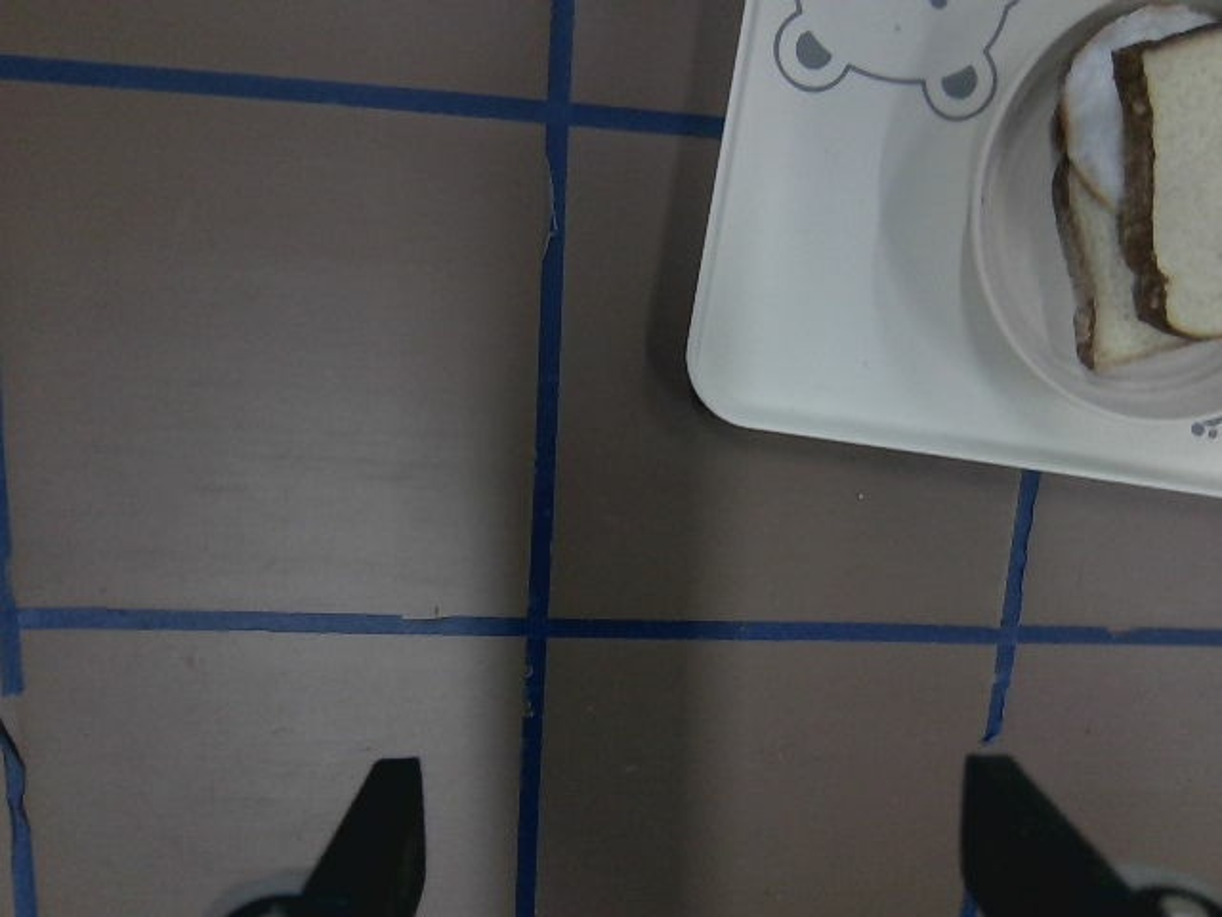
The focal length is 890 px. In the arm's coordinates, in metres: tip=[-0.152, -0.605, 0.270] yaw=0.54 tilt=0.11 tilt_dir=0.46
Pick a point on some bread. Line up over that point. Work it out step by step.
Bread: at (1169, 81)
Going straight down, the gripper lands at: (588, 516)
Gap right in the picture ≈ 0.234 m
Gap up in the picture ≈ 0.180 m
Picture right, in the arm's axes = (cos(yaw), sin(yaw)) = (cos(0.54), sin(0.54)) = (0.858, 0.514)
Picture up, in the arm's axes = (-sin(yaw), cos(yaw)) = (-0.514, 0.858)
Move = gap right * picture right + gap up * picture up = 0.234 * (0.858, 0.514) + 0.180 * (-0.514, 0.858) = (0.108, 0.275) m
Target = tip + move = (-0.152, -0.605) + (0.108, 0.275) = (-0.044, -0.330) m
Length of the move = sqrt(0.108^2 + 0.275^2) = 0.295 m
Lined up to begin with (within 0.02 m)? 0.295 >= 0.02, so no
